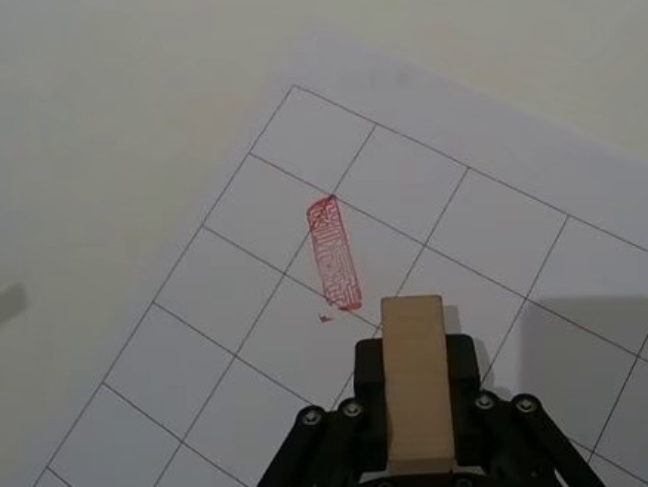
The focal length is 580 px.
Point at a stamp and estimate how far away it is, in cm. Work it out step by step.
Position in the image: (327, 228)
Edges: (320, 200), (346, 310)
Apparent span = √((346 − 320)² + (310 − 200)²) = 113 px
Physical span ≈ 4.1 cm
Distance from the camera = focal length × physical span ÷ apparent span = 580 × 4.1 ÷ 113 = 21.0 cm
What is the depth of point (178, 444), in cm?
19.7
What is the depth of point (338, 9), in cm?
23.7
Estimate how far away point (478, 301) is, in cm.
19.7
